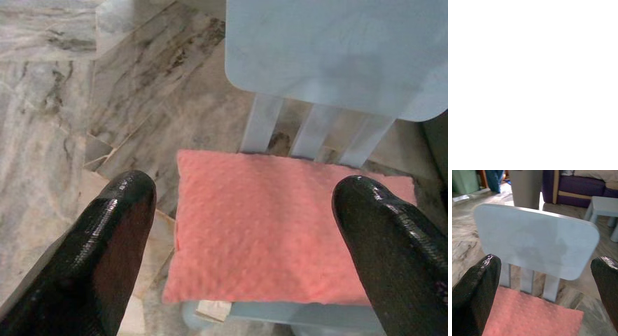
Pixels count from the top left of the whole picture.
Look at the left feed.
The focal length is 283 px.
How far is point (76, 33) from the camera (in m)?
1.027
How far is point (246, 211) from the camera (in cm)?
41.2
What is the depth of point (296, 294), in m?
0.392
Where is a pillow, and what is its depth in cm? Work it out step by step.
Pixel: (273, 238)
Edge pixels: (287, 300), (296, 158)
Size in the image = √((296 - 287)² + (300 - 158)²) = 142 px
Physical size ≈ 21.9 cm
Depth = focal length × physical size / size in the image = 283 × 21.9 / 142 = 43.6 cm
